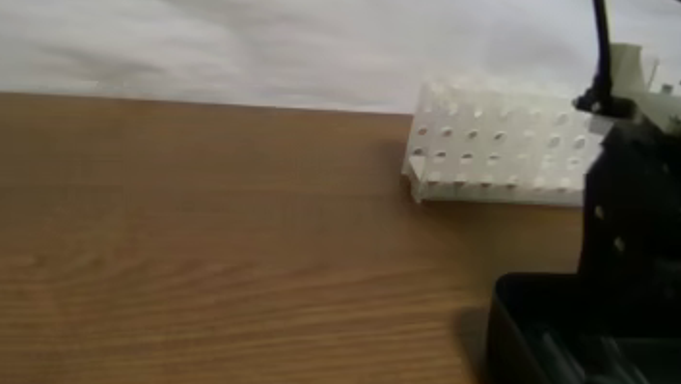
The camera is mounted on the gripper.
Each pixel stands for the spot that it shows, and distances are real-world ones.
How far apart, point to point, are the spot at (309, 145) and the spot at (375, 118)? 10.4 cm
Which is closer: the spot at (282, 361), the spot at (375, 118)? the spot at (282, 361)
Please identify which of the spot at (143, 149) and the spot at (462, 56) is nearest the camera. the spot at (143, 149)
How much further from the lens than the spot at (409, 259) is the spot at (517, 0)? 18.7 cm
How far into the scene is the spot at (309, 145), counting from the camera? 57.3 cm
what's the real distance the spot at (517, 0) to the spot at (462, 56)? 7.3 cm
